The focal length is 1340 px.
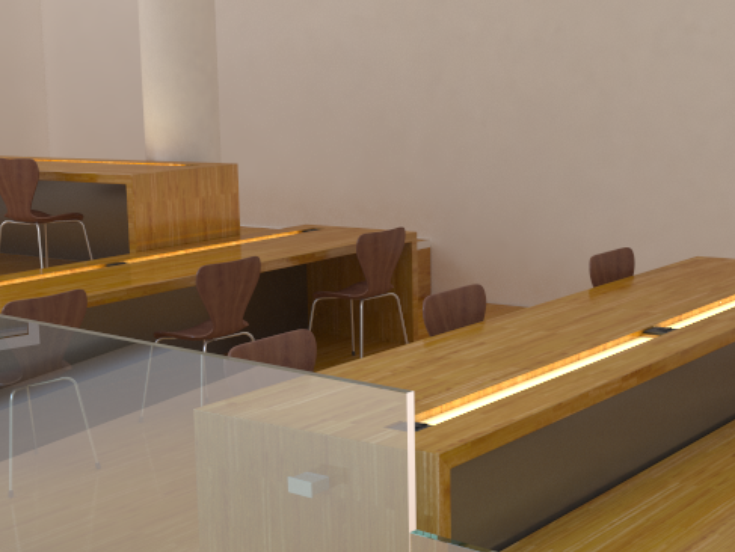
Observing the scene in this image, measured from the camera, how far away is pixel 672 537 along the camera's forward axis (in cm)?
335

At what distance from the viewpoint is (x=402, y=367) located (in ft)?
12.8

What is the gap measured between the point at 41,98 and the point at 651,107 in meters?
5.17

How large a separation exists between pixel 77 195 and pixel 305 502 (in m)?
5.02

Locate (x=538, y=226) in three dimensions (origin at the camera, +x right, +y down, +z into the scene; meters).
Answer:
(1.02, -0.29, 8.08)

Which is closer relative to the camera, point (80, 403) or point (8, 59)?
point (80, 403)

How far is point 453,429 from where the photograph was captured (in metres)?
3.23

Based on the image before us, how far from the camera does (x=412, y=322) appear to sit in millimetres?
7129

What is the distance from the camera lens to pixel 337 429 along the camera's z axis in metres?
3.07

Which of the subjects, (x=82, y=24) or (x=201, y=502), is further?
(x=82, y=24)

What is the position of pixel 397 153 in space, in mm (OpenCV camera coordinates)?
(192, -789, 8626)

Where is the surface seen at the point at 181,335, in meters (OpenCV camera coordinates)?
(-0.77, 0.25, 5.50)

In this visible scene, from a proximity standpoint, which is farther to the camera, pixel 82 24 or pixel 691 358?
pixel 82 24

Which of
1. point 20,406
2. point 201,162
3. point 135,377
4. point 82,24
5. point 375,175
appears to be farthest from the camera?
point 82,24

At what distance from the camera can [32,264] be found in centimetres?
782

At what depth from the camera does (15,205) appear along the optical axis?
6744mm

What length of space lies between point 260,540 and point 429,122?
17.9 feet

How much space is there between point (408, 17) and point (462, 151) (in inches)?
36.2

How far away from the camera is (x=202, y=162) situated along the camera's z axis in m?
7.49

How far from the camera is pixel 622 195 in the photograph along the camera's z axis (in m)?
7.72

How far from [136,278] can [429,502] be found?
2917 mm

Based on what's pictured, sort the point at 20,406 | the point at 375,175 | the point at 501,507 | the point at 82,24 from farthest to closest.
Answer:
the point at 82,24
the point at 375,175
the point at 20,406
the point at 501,507

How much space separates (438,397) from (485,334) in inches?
33.7
